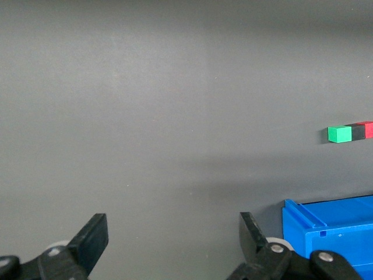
Say the depth of the black cube at (356, 131). Report lengths in m. approx. 0.532 m
Guess how far the green cube at (339, 134) is from the lens. Report lengths in m. approx. 0.527 m
Point (6, 111) is how far from the camera in m? approx. 0.522 m
Work out how far point (318, 60) is from the camera's viewpoint. Report lengths in m. approx. 0.529 m
Which lies at a shorter distance from the camera: point (176, 244) or point (37, 42)? point (37, 42)
What's the range from the camera to point (161, 231) in m? approx. 0.591 m
What depth does the camera see point (298, 100) at in m? approx. 0.544 m
What's the depth of point (327, 50) in this frame in m? approx. 0.525 m
